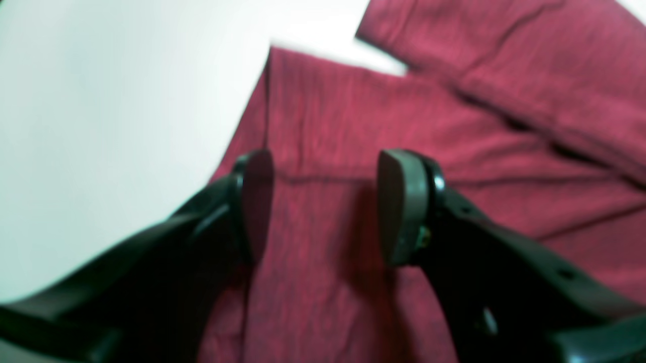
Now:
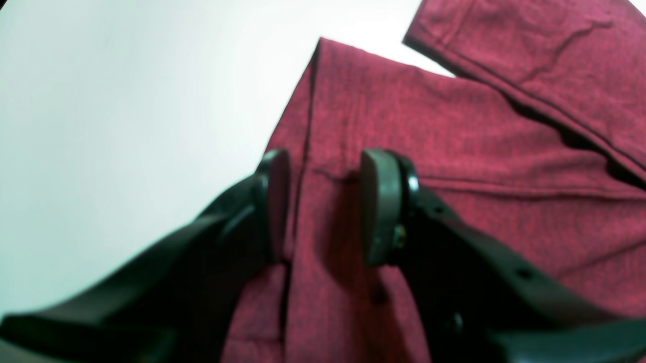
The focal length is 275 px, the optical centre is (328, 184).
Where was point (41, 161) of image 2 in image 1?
[9, 181]
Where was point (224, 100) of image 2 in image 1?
[181, 109]
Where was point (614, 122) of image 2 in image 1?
[561, 103]
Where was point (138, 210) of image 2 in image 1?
[103, 222]
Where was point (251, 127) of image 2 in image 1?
[208, 133]
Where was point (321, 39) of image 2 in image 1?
[271, 43]
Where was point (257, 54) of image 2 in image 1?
[211, 62]
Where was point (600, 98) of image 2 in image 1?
[547, 80]
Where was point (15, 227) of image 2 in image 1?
out of view
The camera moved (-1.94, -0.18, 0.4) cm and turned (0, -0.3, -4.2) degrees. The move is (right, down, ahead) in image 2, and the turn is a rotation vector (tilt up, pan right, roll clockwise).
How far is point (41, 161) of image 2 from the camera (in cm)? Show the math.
Same point in image 1: (9, 181)
Lens distortion: too large to triangulate
Depth by eye ≈ 12.9 cm
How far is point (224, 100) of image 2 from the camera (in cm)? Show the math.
Same point in image 1: (181, 109)
Lens distortion: small
Corrected for the turn = (181, 109) rotated by (0, 0.3, 4.2) degrees = (189, 99)
Parallax in x = 189 − 224 = -35 px
Pixels from centre = 189 − 328 = -139 px
Depth = (focal length × move right − pixels from centre × move ahead) / parallax = (275 × (-1.94) − (-139) × 0.4) / (-35) = (-533.5 − (-55.6)) / (-35) = -477.9 / (-35) = 13.7 cm
